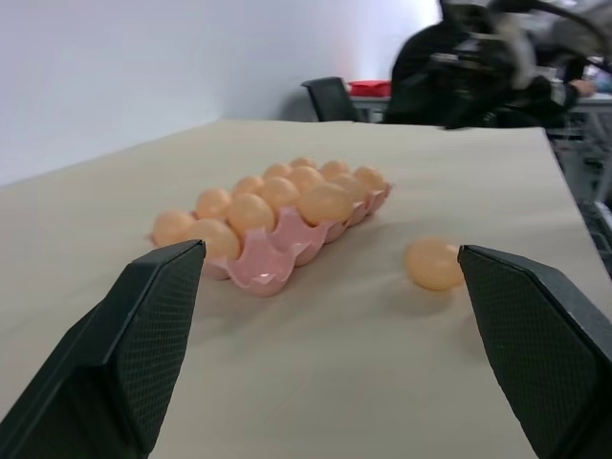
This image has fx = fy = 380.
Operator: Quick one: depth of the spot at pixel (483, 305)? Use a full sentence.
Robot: Along the camera's viewing axis, the spot at pixel (483, 305) is 3.6 inches out.
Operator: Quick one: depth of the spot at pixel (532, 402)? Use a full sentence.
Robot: Along the camera's viewing axis, the spot at pixel (532, 402) is 2.8 inches out.
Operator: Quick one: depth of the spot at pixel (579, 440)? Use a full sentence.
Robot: Along the camera's viewing axis, the spot at pixel (579, 440) is 2.4 inches out.
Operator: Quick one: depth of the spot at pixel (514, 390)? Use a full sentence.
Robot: Along the camera's viewing axis, the spot at pixel (514, 390) is 3.0 inches out.
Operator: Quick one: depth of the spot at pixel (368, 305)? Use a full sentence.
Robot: Along the camera's viewing axis, the spot at pixel (368, 305) is 10.2 inches out.
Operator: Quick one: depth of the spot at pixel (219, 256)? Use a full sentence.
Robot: Along the camera's viewing axis, the spot at pixel (219, 256) is 11.2 inches out.
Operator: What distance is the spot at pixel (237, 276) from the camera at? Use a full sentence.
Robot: From the viewpoint of this photo, the spot at pixel (237, 276) is 10.9 inches away.
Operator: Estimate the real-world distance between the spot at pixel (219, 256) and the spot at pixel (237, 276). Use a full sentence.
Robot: Between the spot at pixel (219, 256) and the spot at pixel (237, 276), the distance is 0.9 inches.
